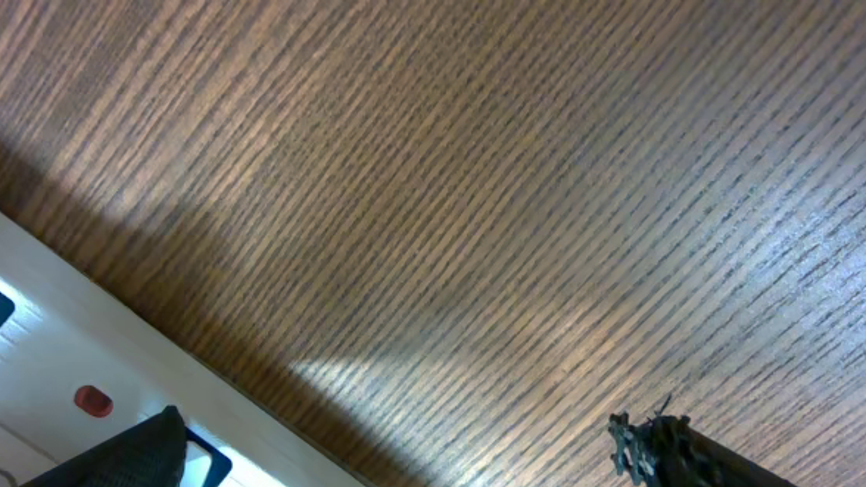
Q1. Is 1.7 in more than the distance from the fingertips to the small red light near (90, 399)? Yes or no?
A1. No.

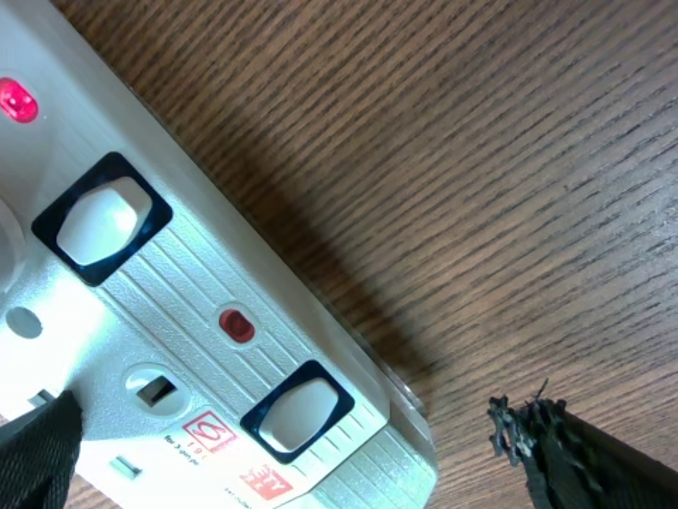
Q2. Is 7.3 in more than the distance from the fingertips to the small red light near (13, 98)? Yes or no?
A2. Yes.

